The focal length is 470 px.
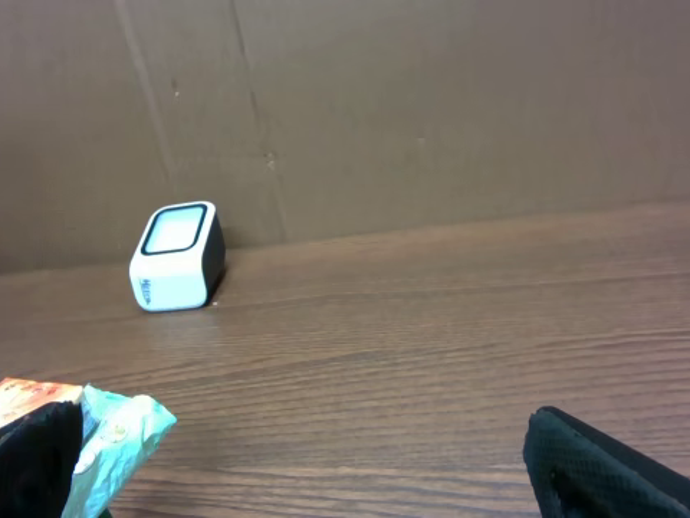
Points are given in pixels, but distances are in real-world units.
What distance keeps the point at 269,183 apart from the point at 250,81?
130mm

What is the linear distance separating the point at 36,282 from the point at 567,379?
0.703m

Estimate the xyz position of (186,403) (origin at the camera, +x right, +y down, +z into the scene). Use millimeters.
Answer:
(-133, 121, 380)

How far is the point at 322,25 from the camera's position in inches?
20.59

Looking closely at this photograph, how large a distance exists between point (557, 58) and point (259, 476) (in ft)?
1.666

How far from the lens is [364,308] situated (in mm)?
471

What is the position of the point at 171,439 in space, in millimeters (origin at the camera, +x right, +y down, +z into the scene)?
(-132, 138, 345)

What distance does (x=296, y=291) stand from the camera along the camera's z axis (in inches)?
20.55

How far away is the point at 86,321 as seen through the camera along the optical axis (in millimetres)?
534

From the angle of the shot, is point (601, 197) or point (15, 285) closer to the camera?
point (601, 197)

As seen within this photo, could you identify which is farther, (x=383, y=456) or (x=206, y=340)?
(x=206, y=340)

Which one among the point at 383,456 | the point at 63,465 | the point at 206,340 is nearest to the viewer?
the point at 63,465

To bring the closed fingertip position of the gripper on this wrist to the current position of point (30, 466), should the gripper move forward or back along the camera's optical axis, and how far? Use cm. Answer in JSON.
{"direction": "back", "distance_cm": 1.9}

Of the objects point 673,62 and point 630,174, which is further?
point 630,174

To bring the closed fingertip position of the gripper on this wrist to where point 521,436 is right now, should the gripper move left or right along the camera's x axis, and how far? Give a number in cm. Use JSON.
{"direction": "right", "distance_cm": 12.0}

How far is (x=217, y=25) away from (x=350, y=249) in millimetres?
311

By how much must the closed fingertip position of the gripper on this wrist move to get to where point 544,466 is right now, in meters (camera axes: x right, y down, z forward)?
(0.046, 0.005, -0.003)

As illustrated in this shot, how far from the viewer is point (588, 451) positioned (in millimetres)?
79

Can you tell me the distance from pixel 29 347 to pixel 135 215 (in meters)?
0.236

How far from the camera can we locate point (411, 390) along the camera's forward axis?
35.8cm

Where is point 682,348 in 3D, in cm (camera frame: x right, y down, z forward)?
(24.5, 6.6, 36.0)

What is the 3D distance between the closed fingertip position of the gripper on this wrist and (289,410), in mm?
276

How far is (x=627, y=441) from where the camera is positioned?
0.296m

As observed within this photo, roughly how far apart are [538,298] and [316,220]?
302 millimetres

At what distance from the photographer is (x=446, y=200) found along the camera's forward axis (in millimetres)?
607

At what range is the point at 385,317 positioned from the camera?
17.81 inches

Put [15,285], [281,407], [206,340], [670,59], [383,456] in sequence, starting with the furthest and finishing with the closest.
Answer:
1. [15,285]
2. [670,59]
3. [206,340]
4. [281,407]
5. [383,456]
